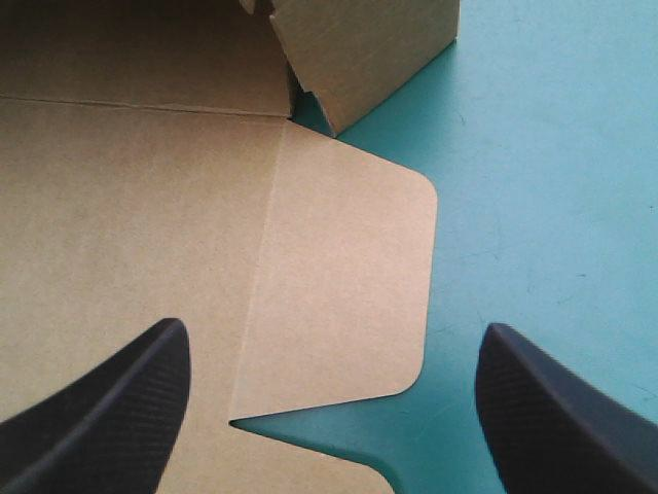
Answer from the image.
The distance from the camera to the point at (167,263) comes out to 31 centimetres.
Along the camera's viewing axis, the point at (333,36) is 23 centimetres out.
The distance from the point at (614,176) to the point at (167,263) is 26 centimetres.
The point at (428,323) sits 27 centimetres from the camera.
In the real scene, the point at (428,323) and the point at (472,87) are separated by 14 centimetres, point to point.
